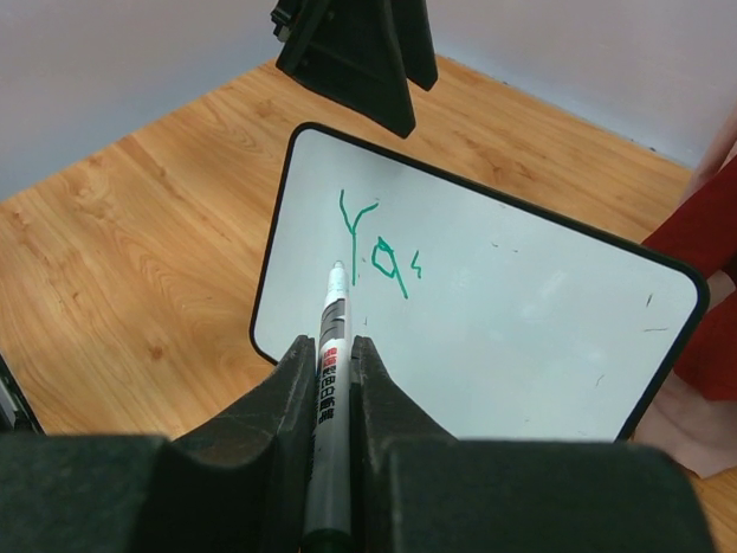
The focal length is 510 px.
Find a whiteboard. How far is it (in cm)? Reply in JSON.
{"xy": [527, 316], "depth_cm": 32.3}
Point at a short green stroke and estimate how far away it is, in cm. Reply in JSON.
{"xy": [353, 225], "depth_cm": 37.9}
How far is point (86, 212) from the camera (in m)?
0.622
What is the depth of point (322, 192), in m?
0.387
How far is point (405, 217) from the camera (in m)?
0.355
